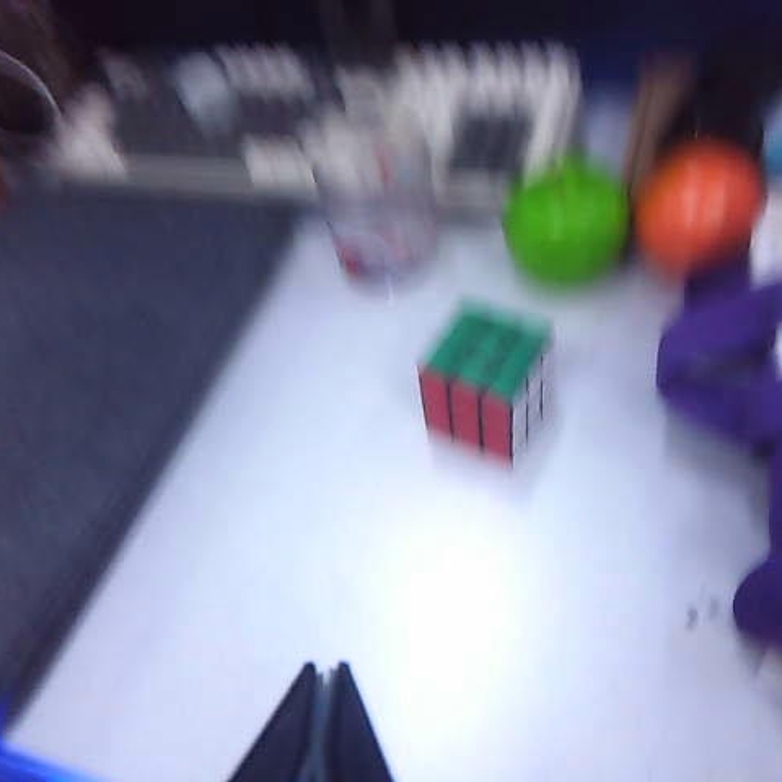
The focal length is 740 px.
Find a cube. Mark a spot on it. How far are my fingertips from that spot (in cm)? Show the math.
Where the fingertips would meet: at (324, 677), depth ≈ 9.6 cm
Cube: at (484, 375), depth ≈ 39.6 cm
Forward = object depth − fingertip depth = 39.6 − 9.6 = 30.0 cm
Right of the fingertips ≈ 5.8 cm
Down from the fingertips ≈ -4.4 cm
Straight-line distance = √(forward² + right² + down²) = √(30.0² + 5.8² + (-4.4)²) = 30.9 cm
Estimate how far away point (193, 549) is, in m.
0.421
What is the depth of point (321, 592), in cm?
39.3
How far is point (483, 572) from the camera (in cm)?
38.8
